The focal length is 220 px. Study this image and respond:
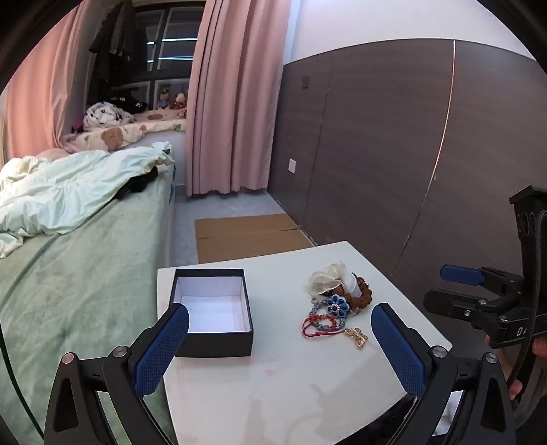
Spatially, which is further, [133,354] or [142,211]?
[142,211]

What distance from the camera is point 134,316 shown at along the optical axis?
0.882 feet

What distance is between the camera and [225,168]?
1659mm

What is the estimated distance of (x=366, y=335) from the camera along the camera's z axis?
0.29m

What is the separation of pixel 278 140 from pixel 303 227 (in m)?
0.76

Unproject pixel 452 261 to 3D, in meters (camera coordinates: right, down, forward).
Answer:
(0.580, 0.111, 0.525)

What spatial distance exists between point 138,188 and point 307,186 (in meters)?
0.99

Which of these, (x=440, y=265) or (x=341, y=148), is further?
(x=341, y=148)

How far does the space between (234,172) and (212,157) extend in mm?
223

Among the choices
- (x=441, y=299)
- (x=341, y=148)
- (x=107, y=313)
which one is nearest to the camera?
(x=441, y=299)

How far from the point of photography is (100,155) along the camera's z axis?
2.955ft

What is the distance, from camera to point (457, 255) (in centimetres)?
50.7

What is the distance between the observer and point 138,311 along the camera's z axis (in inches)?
10.96

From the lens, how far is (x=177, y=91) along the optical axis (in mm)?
2048

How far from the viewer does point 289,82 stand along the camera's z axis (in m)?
1.45

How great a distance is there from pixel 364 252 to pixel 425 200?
393mm

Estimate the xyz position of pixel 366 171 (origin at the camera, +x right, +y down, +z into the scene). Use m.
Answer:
(0.408, -0.231, 0.889)

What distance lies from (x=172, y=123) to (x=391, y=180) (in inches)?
61.46

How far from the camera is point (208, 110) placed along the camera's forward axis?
55.07 inches

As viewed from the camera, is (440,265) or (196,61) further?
(196,61)

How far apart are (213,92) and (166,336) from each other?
1676 mm

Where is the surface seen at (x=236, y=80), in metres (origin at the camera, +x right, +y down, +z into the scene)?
(-0.276, -1.055, 1.359)

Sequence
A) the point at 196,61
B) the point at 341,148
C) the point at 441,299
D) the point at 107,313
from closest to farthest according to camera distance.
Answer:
the point at 441,299
the point at 107,313
the point at 341,148
the point at 196,61
